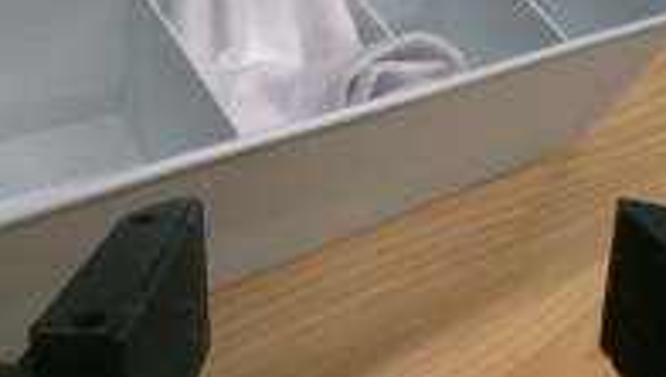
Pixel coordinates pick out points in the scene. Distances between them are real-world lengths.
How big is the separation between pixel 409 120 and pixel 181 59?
0.080 metres

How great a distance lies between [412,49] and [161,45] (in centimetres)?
9.8

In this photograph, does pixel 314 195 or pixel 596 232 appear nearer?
pixel 314 195

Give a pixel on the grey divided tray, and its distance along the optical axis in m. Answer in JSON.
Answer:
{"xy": [433, 171], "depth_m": 0.282}

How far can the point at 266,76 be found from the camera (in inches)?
11.57

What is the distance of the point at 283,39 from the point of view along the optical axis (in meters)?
0.302

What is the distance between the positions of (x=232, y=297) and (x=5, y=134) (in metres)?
0.106

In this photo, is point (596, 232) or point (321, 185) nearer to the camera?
point (321, 185)

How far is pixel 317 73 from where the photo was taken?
0.984 ft

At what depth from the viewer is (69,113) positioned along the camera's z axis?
0.290 meters

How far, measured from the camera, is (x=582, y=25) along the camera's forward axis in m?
0.354

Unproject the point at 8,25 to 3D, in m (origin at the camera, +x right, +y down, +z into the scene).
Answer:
(-0.109, -0.055, 0.249)

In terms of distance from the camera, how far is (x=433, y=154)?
0.268m

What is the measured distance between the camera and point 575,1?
0.355 meters

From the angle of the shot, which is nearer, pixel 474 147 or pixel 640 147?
pixel 474 147

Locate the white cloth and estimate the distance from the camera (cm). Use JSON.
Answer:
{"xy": [287, 32], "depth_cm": 30.3}

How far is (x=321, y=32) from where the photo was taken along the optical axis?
302 millimetres

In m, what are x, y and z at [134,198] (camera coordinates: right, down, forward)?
(-0.050, 0.003, 0.185)

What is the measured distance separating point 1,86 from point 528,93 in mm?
188
